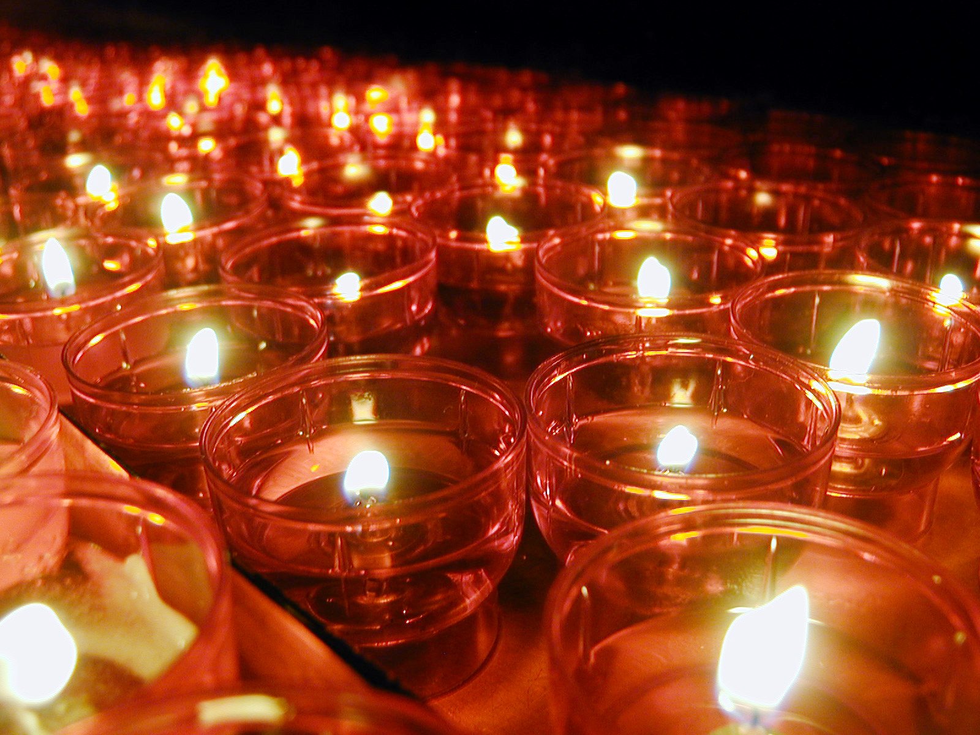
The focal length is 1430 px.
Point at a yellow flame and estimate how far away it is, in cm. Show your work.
Position in the image: (764, 655)
Endpoints: (732, 715), (799, 585)
Apparent size = √((799 − 732)² + (715 − 585)²) = 146 px
True size ≈ 2.3 cm
Distance = focal length × true size ÷ apparent size = 1430 × 2.3 ÷ 146 = 22.5 cm
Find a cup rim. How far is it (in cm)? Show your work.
Position in the image: (359, 370)
Endpoints: (200, 446), (527, 419)
Apparent size = √((527 − 200)² + (446 − 419)²) = 328 px
True size ≈ 5.9 cm
Distance = focal length × true size ÷ apparent size = 1430 × 5.9 ÷ 328 = 25.7 cm
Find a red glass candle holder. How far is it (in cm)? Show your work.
Position in the image: (377, 503)
Endpoints: (266, 382), (495, 635)
Apparent size = √((495 − 266)² + (635 − 382)²) = 341 px
True size ≈ 5.7 cm
Distance = focal length × true size ÷ apparent size = 1430 × 5.7 ÷ 341 = 23.9 cm
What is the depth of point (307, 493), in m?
0.266
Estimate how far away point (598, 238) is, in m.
0.339
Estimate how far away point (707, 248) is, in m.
0.332
